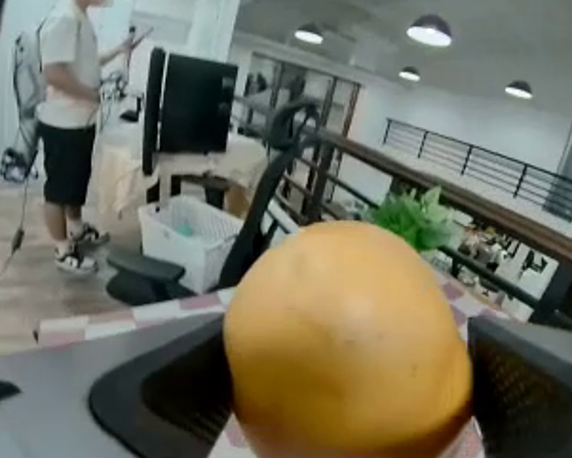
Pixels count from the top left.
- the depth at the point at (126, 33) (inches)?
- Depth: 94 inches.
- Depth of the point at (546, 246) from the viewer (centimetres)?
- The depth is 63 centimetres.
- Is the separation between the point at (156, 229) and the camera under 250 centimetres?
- yes
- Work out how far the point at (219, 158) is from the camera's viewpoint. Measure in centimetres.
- Approximately 146 centimetres.
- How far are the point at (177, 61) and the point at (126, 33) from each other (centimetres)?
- ~201 centimetres
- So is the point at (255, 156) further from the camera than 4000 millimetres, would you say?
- no
